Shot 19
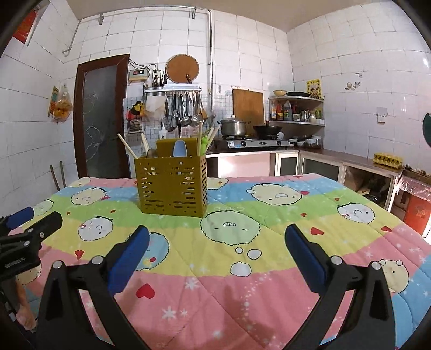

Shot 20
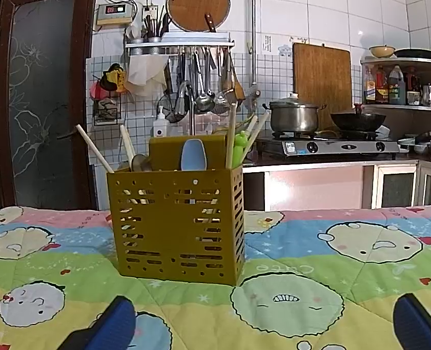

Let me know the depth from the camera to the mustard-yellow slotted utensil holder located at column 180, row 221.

Roughly 1.1 feet

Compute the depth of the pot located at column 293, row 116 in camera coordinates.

Roughly 4.8 feet

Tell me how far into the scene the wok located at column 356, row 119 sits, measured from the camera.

Roughly 5.0 feet

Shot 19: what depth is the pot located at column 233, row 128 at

Roughly 4.8 feet

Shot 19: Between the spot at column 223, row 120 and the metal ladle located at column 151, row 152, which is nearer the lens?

The metal ladle located at column 151, row 152

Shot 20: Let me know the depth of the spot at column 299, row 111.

Roughly 4.8 feet

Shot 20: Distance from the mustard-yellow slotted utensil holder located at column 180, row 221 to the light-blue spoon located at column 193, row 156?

Roughly 0.3 feet

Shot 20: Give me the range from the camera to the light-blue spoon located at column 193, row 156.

Roughly 1.3 feet

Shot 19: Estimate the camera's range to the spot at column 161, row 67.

Roughly 4.7 feet

